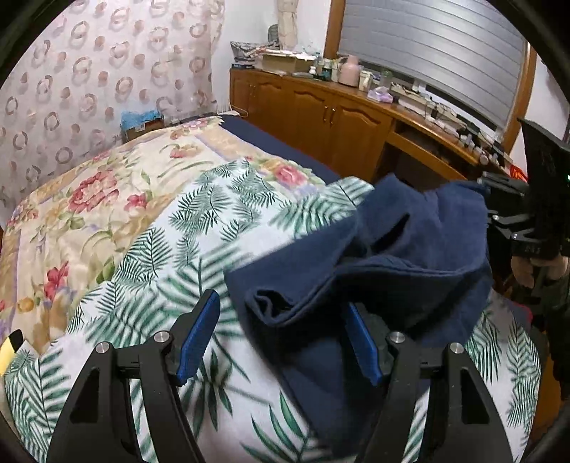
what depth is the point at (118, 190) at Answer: Around 61.7 centimeters.
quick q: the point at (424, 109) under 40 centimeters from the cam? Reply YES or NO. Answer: NO.
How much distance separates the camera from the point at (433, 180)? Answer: Around 110.8 centimeters.
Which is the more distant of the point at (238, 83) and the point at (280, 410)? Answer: The point at (238, 83).
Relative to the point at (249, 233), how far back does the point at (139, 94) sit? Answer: Around 89.3 centimeters.
